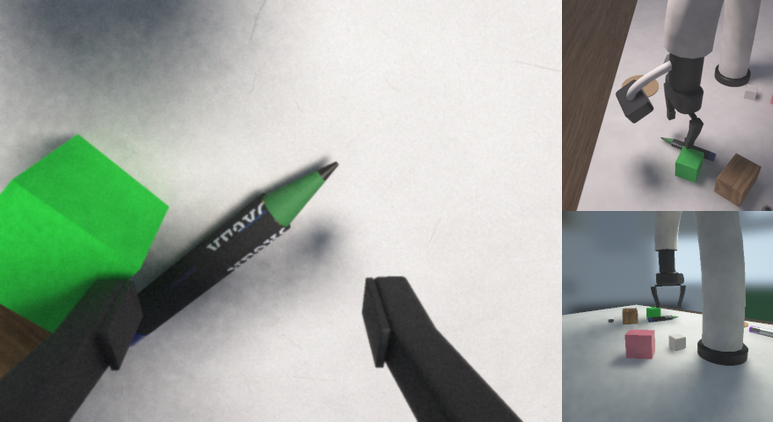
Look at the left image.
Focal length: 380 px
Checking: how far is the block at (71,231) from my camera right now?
About 10.4 centimeters.
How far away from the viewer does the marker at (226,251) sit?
The depth is 13.7 centimeters.
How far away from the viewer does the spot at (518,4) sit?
I'd estimate 11.8 centimeters.
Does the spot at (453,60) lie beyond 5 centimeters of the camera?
Yes.
